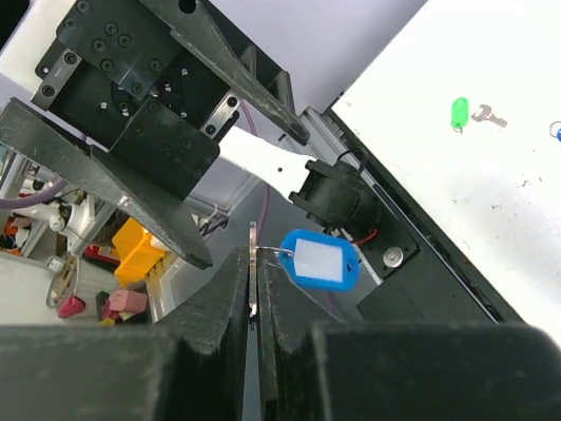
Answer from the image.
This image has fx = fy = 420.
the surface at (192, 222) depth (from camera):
20.9 centimetres
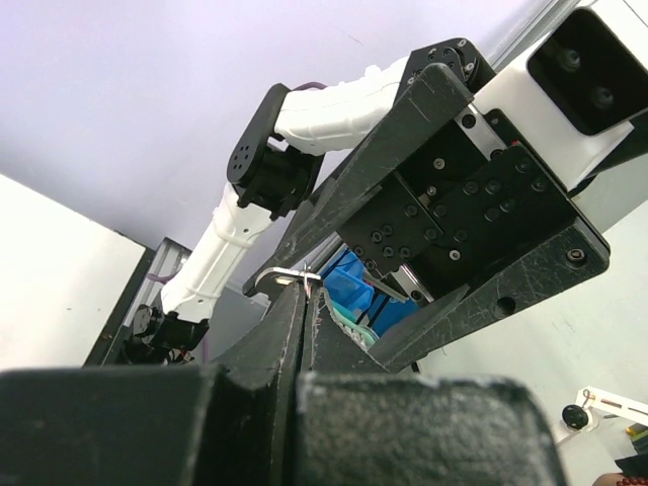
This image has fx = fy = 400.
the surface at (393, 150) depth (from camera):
16.1 centimetres
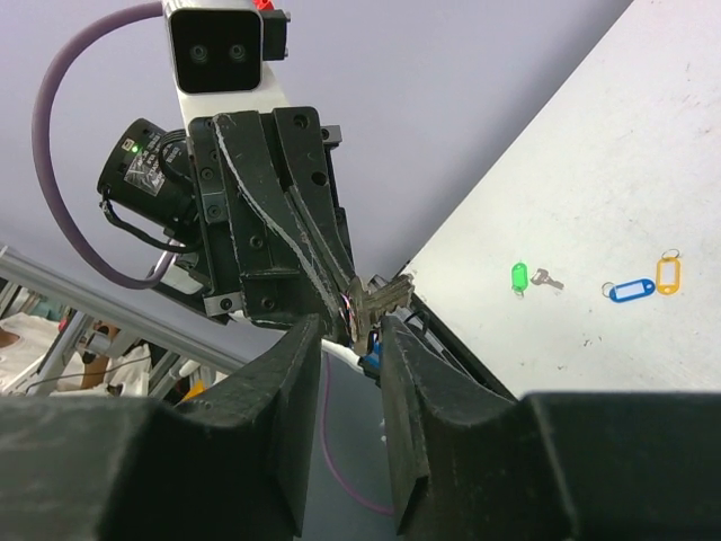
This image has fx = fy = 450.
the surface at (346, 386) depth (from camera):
78.8 centimetres
